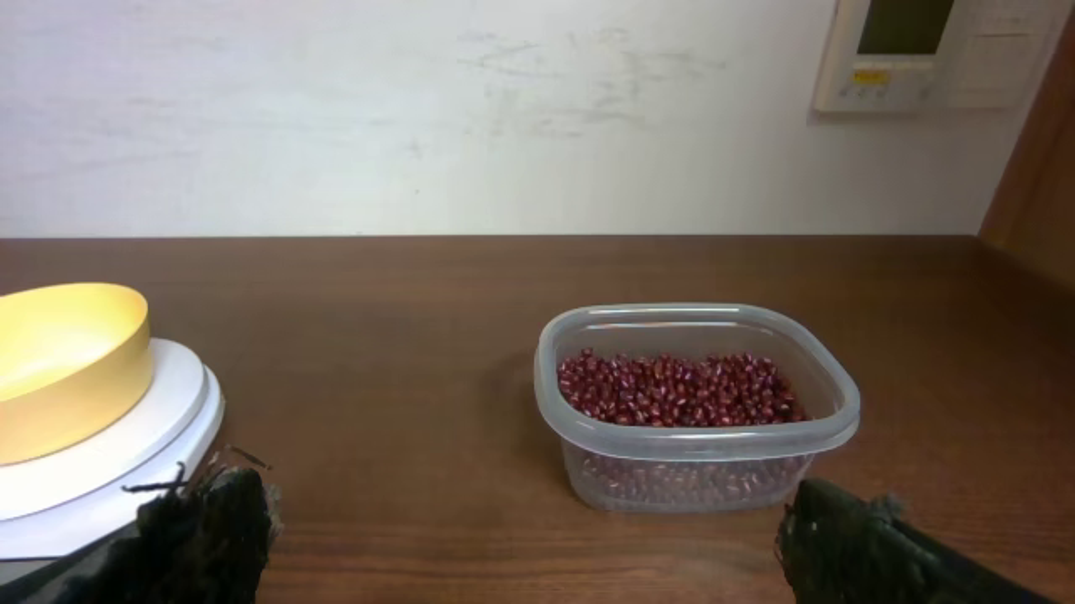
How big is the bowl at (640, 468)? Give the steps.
Actual size ≈ 15.3 cm
Edge pixels: (540, 408), (859, 408)
Size in the image = 859 - 540 = 319 px
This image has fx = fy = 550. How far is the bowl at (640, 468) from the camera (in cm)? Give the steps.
Distance = focal length * actual size / size in the image = 550 * 15.3 / 319 = 26.4 cm
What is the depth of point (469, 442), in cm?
34.1
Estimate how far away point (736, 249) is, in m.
0.599
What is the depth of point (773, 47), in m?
0.530
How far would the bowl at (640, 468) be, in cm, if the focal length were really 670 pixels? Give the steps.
Distance = focal length * actual size / size in the image = 670 * 15.3 / 319 = 32.1 cm
